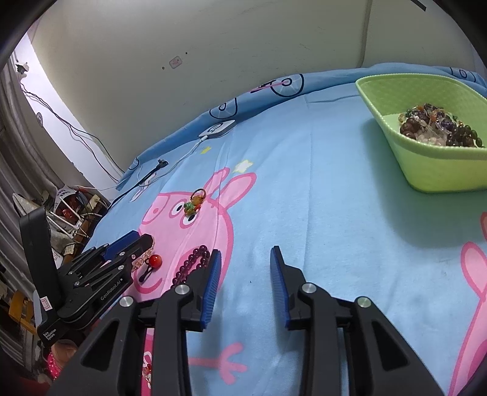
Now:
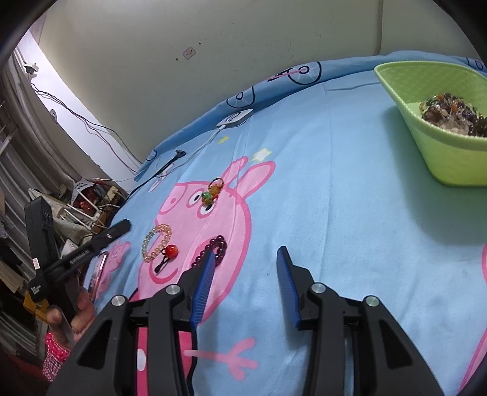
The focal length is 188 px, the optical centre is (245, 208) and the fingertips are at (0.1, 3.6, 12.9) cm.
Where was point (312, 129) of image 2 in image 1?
[293, 141]
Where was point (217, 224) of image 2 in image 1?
[200, 234]
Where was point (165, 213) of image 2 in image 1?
[148, 222]
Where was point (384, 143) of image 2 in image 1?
[363, 154]
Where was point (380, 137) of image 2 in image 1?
[359, 148]
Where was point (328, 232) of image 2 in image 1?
[308, 240]
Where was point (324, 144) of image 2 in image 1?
[305, 156]
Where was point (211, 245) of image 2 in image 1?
[194, 255]
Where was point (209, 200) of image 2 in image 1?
[192, 210]
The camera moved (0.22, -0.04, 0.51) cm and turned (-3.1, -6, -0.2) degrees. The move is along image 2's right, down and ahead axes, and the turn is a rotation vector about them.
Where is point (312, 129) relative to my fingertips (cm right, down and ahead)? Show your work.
Same point in image 1: (293, 141)
Lens distortion: too large to triangulate
Depth by eye ~ 20.4 cm
Right of the camera ~ 8.1 cm
Down from the camera ~ -9.6 cm
From the fingertips = (right, down, depth) - fingertips = (8.1, -9.6, 20.4) - (0.1, 3.6, 12.9) = (8.0, -13.2, 7.5) cm
Is that point where the fingertips would close? no
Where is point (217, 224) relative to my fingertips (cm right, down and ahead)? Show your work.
Same point in image 1: (200, 234)
Lens distortion: small
Without the rotation = (200, 234) rotated by (3.1, 6, 0.2) degrees = (221, 223)
Parallax in x = 221 - 217 = 4 px, too small to triangulate
Depth by eye ~ 19.1 cm
Right of the camera = (x - centre x) * depth / focal length = (217 - 245) * 19.1 / 188 = -2.8 cm
Down from the camera = (y - centre y) * depth / focal length = (224 - 208) * 19.1 / 188 = 1.6 cm
From the fingertips = (right, down, depth) - fingertips = (-2.8, 1.6, 19.1) - (0.1, 3.6, 12.9) = (-2.9, -2.0, 6.2) cm
Is that point where the fingertips would close? no
